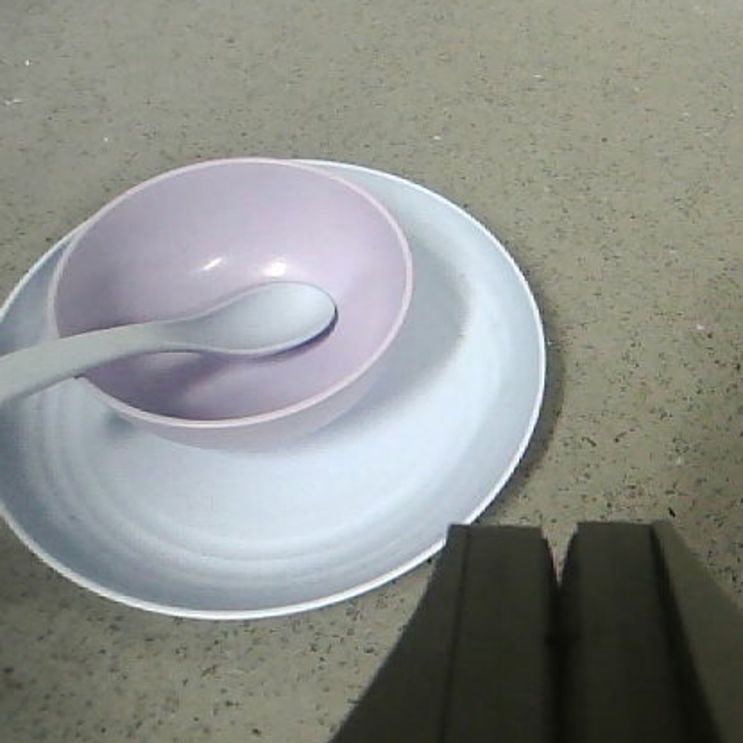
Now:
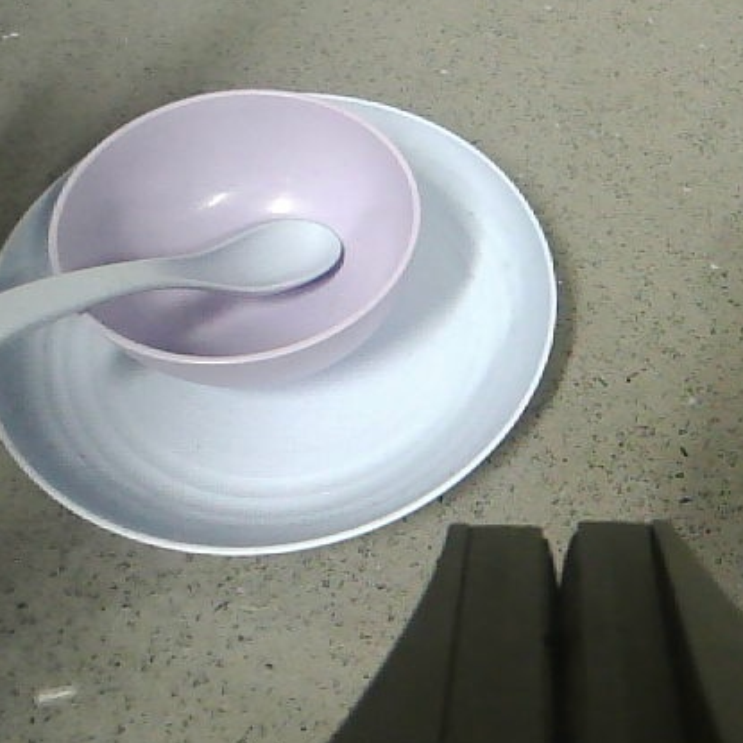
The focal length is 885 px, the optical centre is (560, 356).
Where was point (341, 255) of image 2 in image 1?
[334, 316]
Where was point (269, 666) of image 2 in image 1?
[256, 732]
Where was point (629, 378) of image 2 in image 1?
[617, 438]
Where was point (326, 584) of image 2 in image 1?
[315, 648]
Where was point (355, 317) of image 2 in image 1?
[347, 381]
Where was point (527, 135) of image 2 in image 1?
[517, 199]
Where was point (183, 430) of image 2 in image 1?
[174, 492]
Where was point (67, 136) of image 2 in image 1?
[66, 200]
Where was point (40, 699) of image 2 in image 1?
out of view
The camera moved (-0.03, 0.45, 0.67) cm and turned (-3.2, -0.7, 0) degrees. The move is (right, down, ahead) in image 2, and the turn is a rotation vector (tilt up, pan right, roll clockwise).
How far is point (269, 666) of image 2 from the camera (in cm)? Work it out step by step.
Match in image 1: (256, 732)
Lens distortion: small
Without the rotation = (256, 732) rotated by (3.2, 0.7, 0) degrees = (274, 674)
Parallax in y = 674 - 666 = 8 px, too small to triangulate
Depth by eye ~ 30.8 cm
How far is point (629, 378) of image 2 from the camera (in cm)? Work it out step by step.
Match in image 1: (617, 438)
Lens distortion: small
Without the rotation = (617, 438) rotated by (3.2, 0.7, 0) degrees = (628, 388)
Parallax in y = 388 - 378 = 10 px
Pixels from centre = 388 - 356 = 32 px
Depth = (focal length * move down - pixels from centre * move ahead) / parallax = (885 * 0.45 - 32 * 0.67) / 10 = (398.25 - 21.44) / 10 = 376.81 / 10 = 37.7 cm
